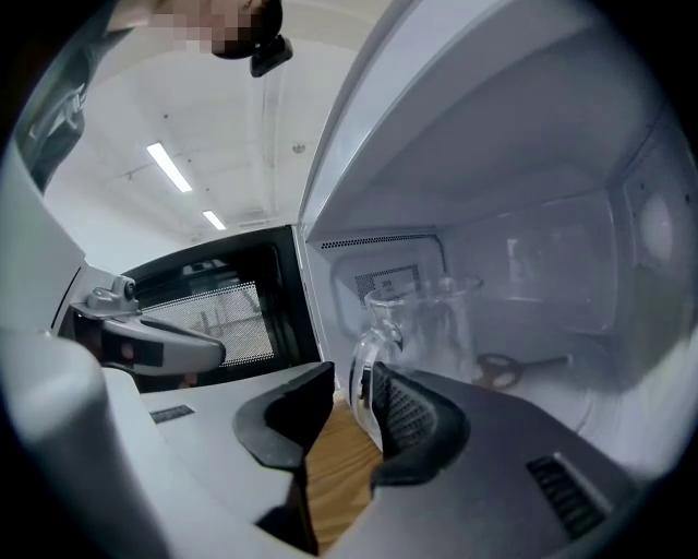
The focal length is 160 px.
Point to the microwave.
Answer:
[524, 164]

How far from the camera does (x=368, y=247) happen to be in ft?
0.77

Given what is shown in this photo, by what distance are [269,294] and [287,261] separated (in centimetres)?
5.1

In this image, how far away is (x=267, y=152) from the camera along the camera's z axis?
8.458 feet

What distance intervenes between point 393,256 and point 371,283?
0.194 feet

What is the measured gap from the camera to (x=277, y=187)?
3.96 m

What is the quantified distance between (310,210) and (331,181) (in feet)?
0.19

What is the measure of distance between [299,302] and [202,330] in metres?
0.16

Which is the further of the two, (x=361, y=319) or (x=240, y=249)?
(x=361, y=319)

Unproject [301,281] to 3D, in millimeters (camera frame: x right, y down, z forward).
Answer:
(-67, 0, 209)

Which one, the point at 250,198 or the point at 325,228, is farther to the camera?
the point at 250,198

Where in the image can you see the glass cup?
(437, 322)

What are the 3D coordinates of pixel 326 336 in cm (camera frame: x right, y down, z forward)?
(-3.5, 7.4, 21.0)

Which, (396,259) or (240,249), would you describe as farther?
(396,259)

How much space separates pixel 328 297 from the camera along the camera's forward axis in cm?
21.2

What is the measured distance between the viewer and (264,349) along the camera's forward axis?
21.3 cm

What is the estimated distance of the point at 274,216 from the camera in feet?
16.14

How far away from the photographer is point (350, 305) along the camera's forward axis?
0.739 ft

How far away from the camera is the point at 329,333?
21.2cm
